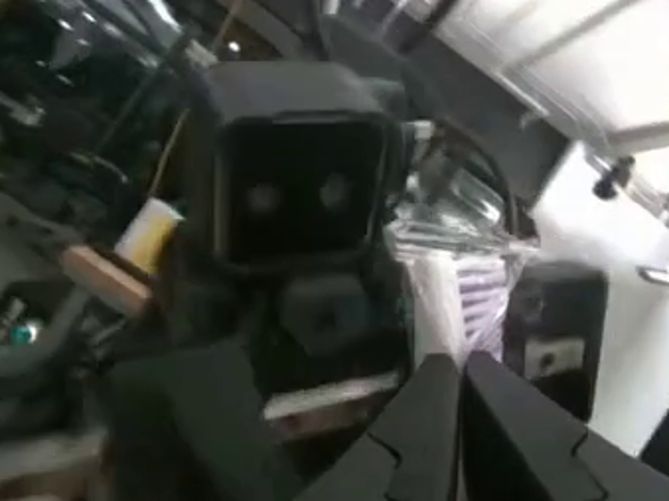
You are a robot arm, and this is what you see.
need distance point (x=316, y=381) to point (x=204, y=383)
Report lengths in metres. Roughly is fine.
0.04 m

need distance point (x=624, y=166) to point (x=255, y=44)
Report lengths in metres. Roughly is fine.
2.83 m

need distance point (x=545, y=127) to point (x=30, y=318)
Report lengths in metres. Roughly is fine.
3.91 m

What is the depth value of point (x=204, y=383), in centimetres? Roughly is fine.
14 cm

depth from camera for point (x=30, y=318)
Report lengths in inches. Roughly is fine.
94 in

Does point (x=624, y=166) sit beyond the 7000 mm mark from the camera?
no

